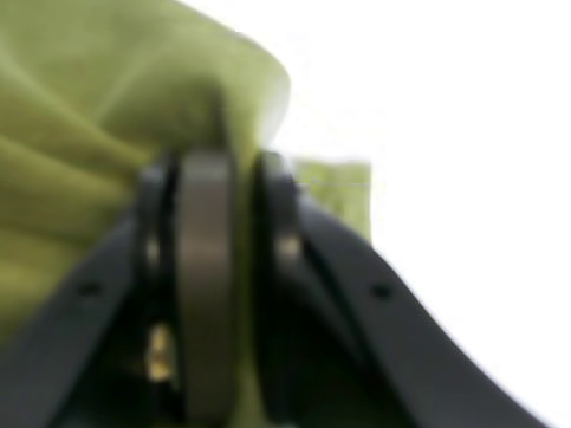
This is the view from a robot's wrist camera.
**Question:** The spot at pixel <283, 305> from the spot at pixel <315, 72>, distance?
[A] 13.4 cm
[B] 25.6 cm
**Answer:** [A]

**Question:** Could you work out the distance between the spot at pixel <303, 153> and the spot at pixel <423, 205>?
[A] 4.8 cm
[B] 3.1 cm
**Answer:** [A]

**Question:** Guess how far the spot at pixel <283, 305> is from the lens.
[A] 36.8 cm
[B] 4.7 cm
[C] 9.3 cm
[D] 18.5 cm
**Answer:** [C]

**Question:** closer one? the spot at pixel <408, 254> / the spot at pixel <406, 343>
[A] the spot at pixel <408, 254>
[B] the spot at pixel <406, 343>
**Answer:** [B]

**Question:** Would you say the spot at pixel <423, 205> lies more than 28 cm from where the camera is?
[A] Yes
[B] No
**Answer:** [B]

**Question:** Between the spot at pixel <303, 153> and the spot at pixel <108, 285>, which is nearer the lens?
[A] the spot at pixel <108, 285>
[B] the spot at pixel <303, 153>
**Answer:** [A]

**Question:** Q: distance between the spot at pixel <108, 285> and the spot at pixel <408, 254>?
[A] 14.9 cm
[B] 30.2 cm
**Answer:** [A]

**Question:** Need depth of the spot at pixel <315, 72> from the camera.
[A] 46.8 cm
[B] 103.0 cm
[C] 226.3 cm
[D] 21.3 cm
**Answer:** [D]

